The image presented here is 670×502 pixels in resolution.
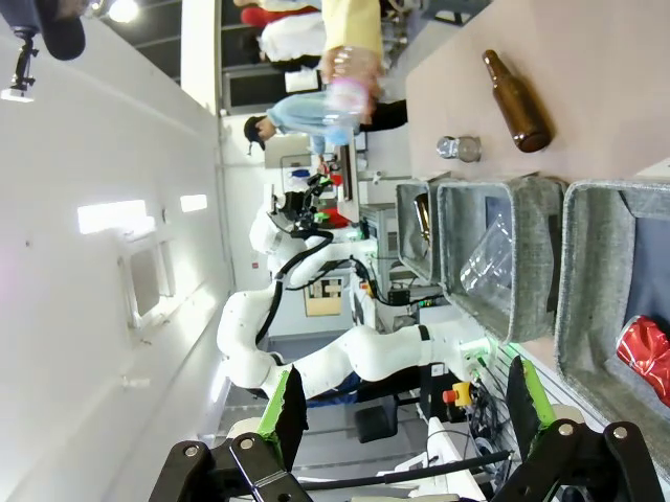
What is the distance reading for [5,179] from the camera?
1.36 m

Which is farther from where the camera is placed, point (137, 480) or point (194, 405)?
point (194, 405)

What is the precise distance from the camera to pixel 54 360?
1.64 meters

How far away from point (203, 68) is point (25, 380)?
5.72m

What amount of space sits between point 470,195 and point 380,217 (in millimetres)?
1878

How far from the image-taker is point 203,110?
5448mm

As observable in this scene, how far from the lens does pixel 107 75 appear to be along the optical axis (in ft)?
7.96

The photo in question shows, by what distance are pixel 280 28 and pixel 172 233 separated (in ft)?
7.85

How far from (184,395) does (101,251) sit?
1792 mm

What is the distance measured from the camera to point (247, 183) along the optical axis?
20.529 feet

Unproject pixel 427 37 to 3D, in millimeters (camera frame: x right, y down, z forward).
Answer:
(787, -1813, 2631)

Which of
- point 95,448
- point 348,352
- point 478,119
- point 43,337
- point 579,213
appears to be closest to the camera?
point 579,213

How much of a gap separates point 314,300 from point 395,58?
283.2cm

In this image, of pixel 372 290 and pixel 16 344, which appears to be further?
pixel 372 290

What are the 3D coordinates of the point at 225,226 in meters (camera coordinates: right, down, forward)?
(-1.735, -0.606, 6.200)

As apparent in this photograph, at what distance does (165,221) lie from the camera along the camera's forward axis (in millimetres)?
3663

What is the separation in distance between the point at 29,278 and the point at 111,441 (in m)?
1.18

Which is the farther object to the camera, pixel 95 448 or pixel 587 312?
pixel 95 448

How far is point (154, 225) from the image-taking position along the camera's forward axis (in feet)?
10.91

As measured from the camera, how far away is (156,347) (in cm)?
302.3

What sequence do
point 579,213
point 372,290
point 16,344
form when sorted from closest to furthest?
point 579,213, point 16,344, point 372,290

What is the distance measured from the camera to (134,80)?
295.2 cm

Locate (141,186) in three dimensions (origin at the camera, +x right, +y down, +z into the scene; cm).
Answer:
(-169.6, -68.7, 312.6)
